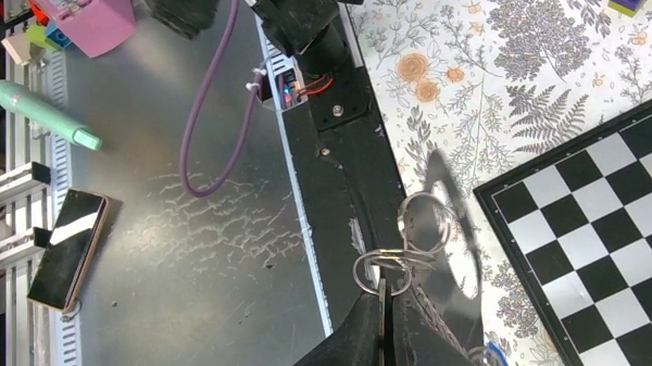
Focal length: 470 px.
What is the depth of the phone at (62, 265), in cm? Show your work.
Physical span ≈ 16.2 cm
Edge pixels: (49, 307), (87, 192)
Span in pixels = √((87 − 49)² + (307 − 192)²) = 121 px
Depth = focal length × physical span / span in pixels = 470 × 16.2 / 121 = 62.9 cm
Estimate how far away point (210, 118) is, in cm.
64.4
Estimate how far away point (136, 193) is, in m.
0.645
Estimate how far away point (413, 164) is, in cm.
54.8
